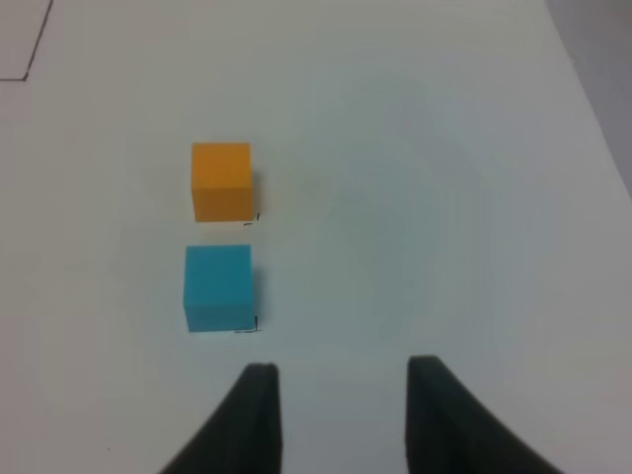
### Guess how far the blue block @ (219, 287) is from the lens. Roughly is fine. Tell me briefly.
Maybe 35 cm.

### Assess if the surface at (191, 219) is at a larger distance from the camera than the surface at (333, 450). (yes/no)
yes

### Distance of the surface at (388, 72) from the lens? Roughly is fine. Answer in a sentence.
It's 54 cm away.

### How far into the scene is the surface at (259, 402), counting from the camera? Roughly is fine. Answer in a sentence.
It's roughly 10 cm from the lens.

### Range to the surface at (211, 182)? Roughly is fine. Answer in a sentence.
It's about 40 cm away.

